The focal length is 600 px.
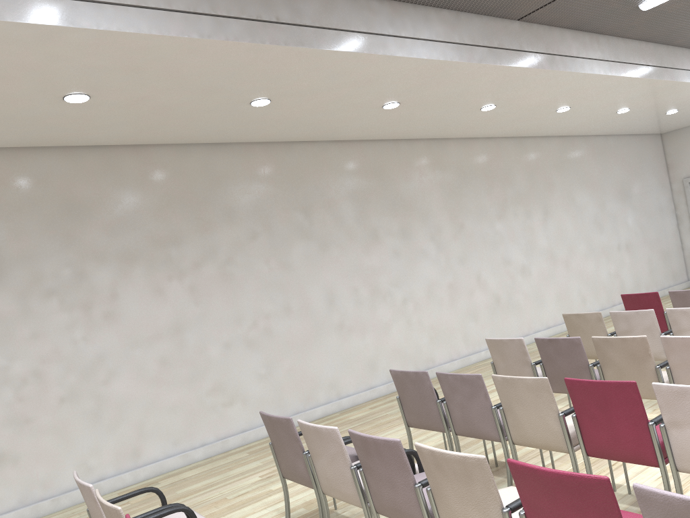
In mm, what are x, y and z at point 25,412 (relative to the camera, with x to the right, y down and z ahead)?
(-3010, 1441, 5637)

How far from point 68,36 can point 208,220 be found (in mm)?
3349

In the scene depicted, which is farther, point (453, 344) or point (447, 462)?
point (453, 344)

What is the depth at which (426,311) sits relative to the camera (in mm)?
8745

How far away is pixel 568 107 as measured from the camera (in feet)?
28.4

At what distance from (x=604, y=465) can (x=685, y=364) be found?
94cm

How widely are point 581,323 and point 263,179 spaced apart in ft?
13.2

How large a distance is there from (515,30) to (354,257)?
3443 mm

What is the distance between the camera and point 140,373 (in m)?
6.29

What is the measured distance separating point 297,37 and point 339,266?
383cm

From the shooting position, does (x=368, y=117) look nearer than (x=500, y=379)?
No

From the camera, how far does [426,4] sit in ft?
17.8

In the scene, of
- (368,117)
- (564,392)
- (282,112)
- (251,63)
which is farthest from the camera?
(368,117)

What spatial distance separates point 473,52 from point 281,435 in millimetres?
3979

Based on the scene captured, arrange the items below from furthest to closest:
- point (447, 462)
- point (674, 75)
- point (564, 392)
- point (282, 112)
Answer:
point (674, 75)
point (282, 112)
point (564, 392)
point (447, 462)

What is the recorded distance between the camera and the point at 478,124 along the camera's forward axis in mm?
8733

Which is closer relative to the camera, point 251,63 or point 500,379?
point 500,379

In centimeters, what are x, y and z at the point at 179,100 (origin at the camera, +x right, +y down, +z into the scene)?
(-147, -141, 531)

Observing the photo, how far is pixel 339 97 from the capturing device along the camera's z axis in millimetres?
6092

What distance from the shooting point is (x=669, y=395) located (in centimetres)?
312

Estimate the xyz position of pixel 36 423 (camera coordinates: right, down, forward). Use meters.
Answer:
(-2.94, 1.55, 5.68)

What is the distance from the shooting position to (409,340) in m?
8.50

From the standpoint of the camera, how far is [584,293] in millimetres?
11108
